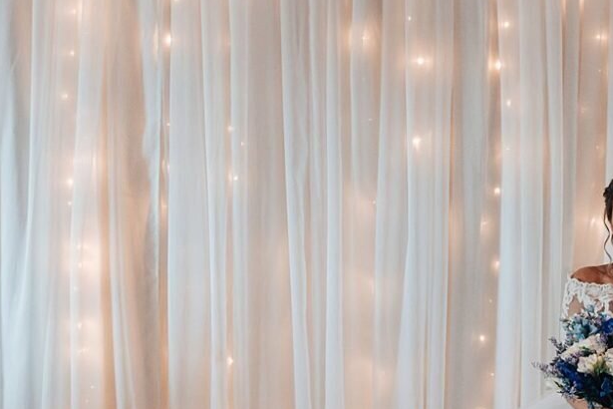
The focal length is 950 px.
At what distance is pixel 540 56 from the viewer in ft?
11.8

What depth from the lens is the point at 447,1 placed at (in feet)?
11.9

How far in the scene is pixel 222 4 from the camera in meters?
3.66

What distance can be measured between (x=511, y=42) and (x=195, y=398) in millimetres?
1824

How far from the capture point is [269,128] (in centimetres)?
367

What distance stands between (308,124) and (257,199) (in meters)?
0.35

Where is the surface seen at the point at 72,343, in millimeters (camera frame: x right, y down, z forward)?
(-877, 520, 3618)

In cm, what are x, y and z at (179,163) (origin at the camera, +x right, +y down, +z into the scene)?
(-48, -16, 366)

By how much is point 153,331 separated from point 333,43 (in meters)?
1.31

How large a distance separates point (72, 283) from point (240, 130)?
2.82 feet

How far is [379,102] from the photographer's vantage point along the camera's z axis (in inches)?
145

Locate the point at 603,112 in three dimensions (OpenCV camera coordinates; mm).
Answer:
(1156, -359, 3676)

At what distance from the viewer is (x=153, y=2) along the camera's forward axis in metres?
3.65

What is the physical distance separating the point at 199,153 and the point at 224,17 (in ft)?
1.74

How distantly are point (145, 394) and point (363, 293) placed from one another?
91cm

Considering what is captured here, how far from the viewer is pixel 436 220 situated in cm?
362

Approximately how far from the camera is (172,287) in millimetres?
3667

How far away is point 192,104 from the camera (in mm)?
3654

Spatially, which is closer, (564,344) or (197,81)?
(564,344)

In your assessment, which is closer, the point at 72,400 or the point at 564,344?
the point at 564,344
